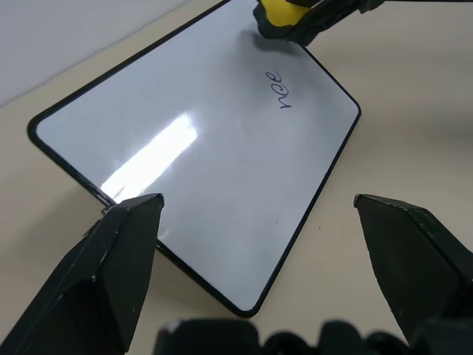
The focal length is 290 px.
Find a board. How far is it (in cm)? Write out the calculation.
Position in the image: (222, 118)
Endpoints: (128, 59), (309, 212)
Size in the image = √((309 − 128)² + (212 − 59)²) = 237 px
Real size ≈ 19.8 cm
Distance = focal length × real size ÷ size in the image = 290 × 19.8 ÷ 237 = 24.2 cm
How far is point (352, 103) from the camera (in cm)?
35.4
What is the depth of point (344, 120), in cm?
33.3
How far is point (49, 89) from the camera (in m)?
0.386
